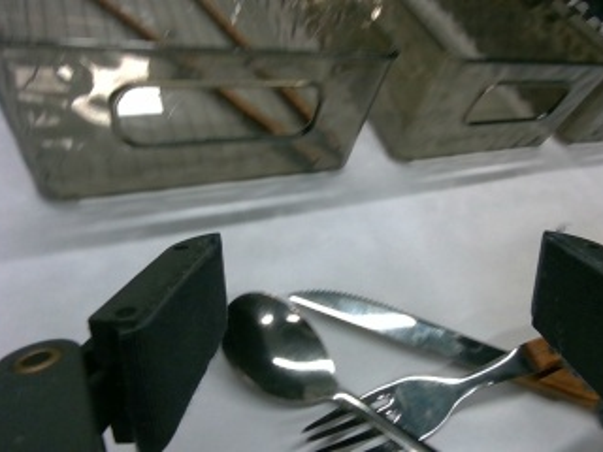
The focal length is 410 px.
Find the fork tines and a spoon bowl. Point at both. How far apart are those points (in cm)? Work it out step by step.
Fork tines: at (392, 407), depth ≈ 16.5 cm
Spoon bowl: at (274, 343), depth ≈ 15.4 cm
Difference in the image plane ≈ 5.4 cm
Depth difference = 16.5 − 15.4 = 1.1 cm
Straight-line distance = √(difference in the image plane² + depth difference²) = √(5.4² + 1.1²) = 5.5 cm
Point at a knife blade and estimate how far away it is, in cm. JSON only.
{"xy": [374, 321], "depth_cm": 18.5}
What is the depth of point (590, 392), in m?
0.188
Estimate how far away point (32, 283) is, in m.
0.152
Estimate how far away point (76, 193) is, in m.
0.173
